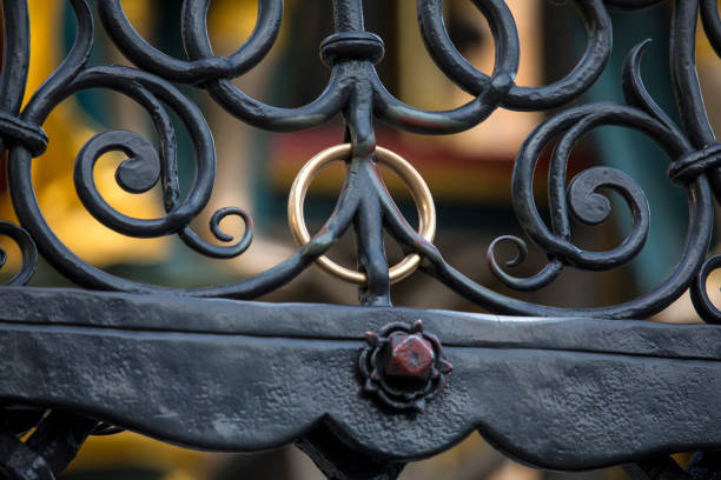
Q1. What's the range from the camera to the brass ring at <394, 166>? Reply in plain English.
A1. The distance between the camera and the brass ring at <394, 166> comes out to 114.8 centimetres.

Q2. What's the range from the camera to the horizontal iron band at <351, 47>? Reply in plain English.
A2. The distance between the camera and the horizontal iron band at <351, 47> comes out to 115.6 centimetres.

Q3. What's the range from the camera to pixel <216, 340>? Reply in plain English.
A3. The distance between the camera and pixel <216, 340> comes out to 104.6 centimetres.

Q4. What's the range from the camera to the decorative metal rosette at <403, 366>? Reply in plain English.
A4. The distance between the camera and the decorative metal rosette at <403, 366> comes out to 105.3 centimetres.

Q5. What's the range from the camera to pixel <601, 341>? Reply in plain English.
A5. The distance between the camera and pixel <601, 341> comes out to 111.5 centimetres.

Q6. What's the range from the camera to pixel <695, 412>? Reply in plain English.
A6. The distance between the camera and pixel <695, 412> comes out to 112.1 centimetres.

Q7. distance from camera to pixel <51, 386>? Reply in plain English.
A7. Seen from the camera, pixel <51, 386> lies at a depth of 101.2 centimetres.

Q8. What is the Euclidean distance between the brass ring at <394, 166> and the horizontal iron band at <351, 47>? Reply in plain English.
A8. Between the brass ring at <394, 166> and the horizontal iron band at <351, 47>, the distance is 9.2 centimetres.

